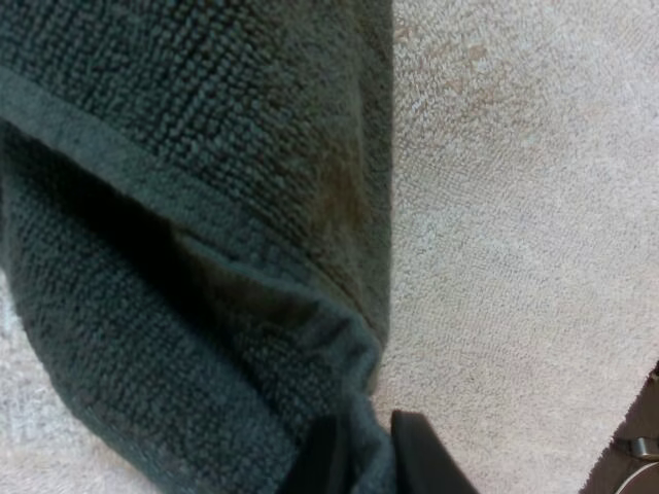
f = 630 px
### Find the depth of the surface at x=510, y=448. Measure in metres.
0.320 m.

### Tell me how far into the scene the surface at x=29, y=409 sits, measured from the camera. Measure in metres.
0.214 m.

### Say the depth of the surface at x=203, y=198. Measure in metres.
0.143 m.

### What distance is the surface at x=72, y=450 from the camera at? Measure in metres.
0.227 m.

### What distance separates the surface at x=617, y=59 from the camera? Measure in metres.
0.246 m.

